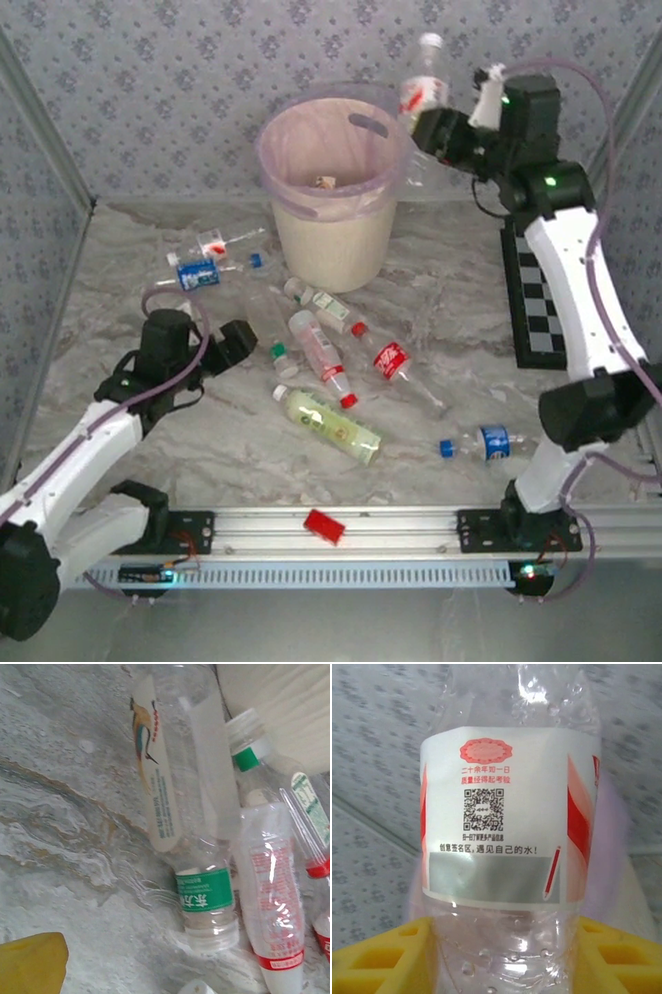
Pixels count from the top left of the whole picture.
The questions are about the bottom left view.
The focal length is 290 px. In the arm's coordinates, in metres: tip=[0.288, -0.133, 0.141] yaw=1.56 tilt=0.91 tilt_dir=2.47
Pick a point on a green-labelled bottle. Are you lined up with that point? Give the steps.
Green-labelled bottle: at (206, 899)
Going straight down, the gripper lands at: (86, 925)
Gap right in the picture ≈ 0.068 m
Gap up in the picture ≈ 0.018 m
Picture right, in the arm's axes = (cos(yaw), sin(yaw)) = (cos(1.56), sin(1.56)) = (0.011, 1.000)
Picture up, in the arm's axes = (-sin(yaw), cos(yaw)) = (-1.000, 0.011)
Move = gap right · picture right + gap up · picture up = 0.068 · (0.011, 1.000) + 0.018 · (-1.000, 0.011) = (-0.017, 0.068) m
New position = tip + move = (0.288, -0.133) + (-0.017, 0.068) = (0.271, -0.065) m
Length of the move = √((-0.017)² + 0.068²) = 0.070 m
Lined up (within 0.02 m)? 0.070 ≥ 0.02, so no
